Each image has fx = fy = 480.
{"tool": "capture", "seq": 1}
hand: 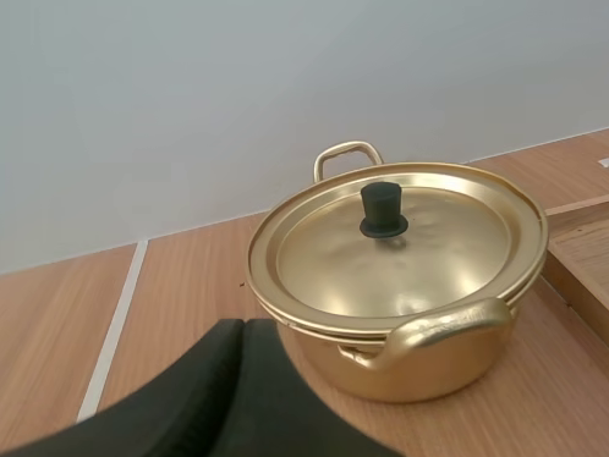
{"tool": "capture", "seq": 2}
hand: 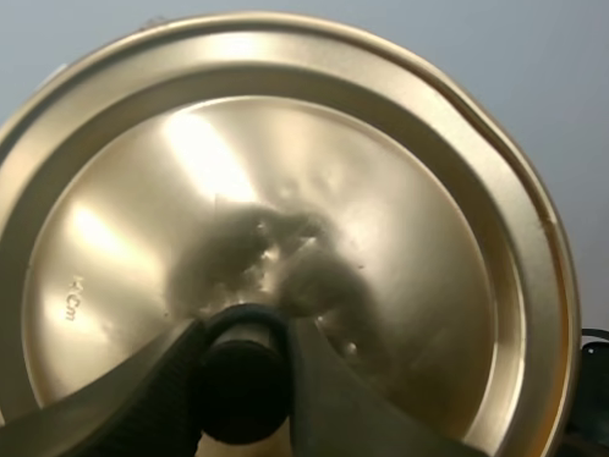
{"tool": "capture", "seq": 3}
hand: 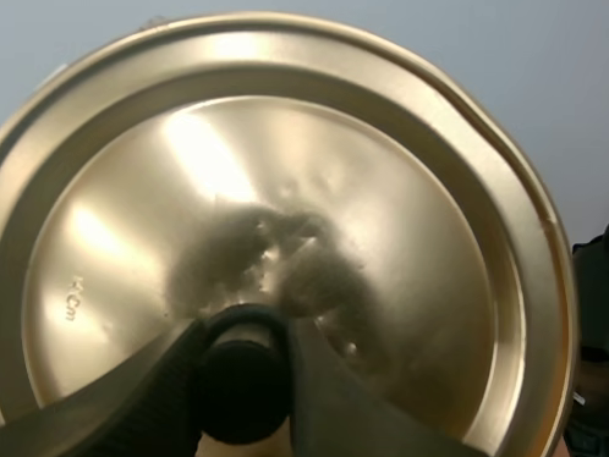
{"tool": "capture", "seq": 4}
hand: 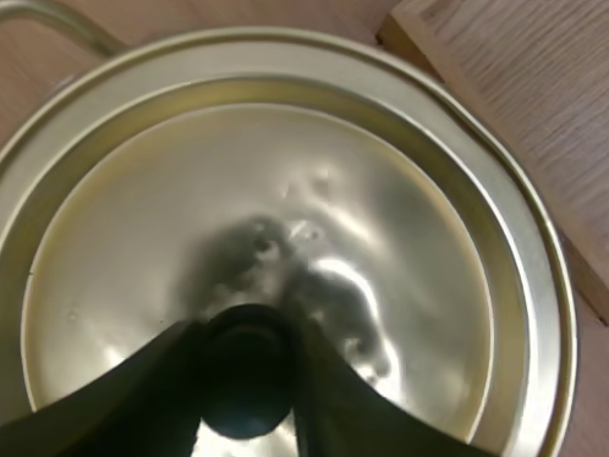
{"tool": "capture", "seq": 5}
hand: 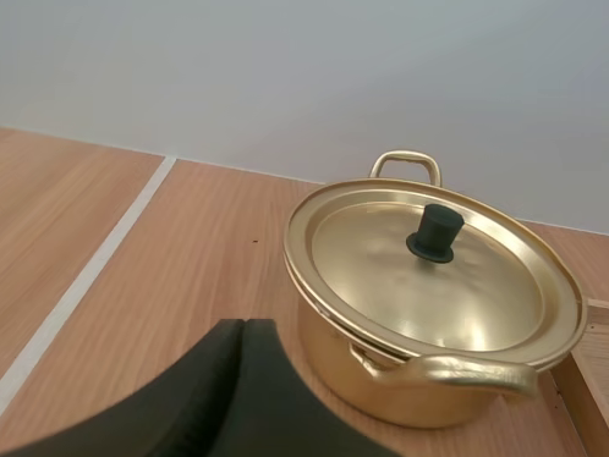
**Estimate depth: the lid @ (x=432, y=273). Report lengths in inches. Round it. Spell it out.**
Ten inches

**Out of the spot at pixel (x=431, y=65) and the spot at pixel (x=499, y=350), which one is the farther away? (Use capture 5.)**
The spot at pixel (x=431, y=65)

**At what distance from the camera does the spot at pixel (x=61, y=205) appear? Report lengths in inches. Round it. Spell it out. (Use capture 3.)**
Six inches

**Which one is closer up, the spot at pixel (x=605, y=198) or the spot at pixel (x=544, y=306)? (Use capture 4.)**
The spot at pixel (x=544, y=306)

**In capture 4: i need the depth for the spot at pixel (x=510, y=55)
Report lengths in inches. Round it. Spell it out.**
Eight inches

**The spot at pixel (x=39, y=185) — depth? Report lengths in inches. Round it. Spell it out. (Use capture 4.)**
Five inches

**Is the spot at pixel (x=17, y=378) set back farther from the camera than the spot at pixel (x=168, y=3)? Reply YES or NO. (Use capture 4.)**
NO

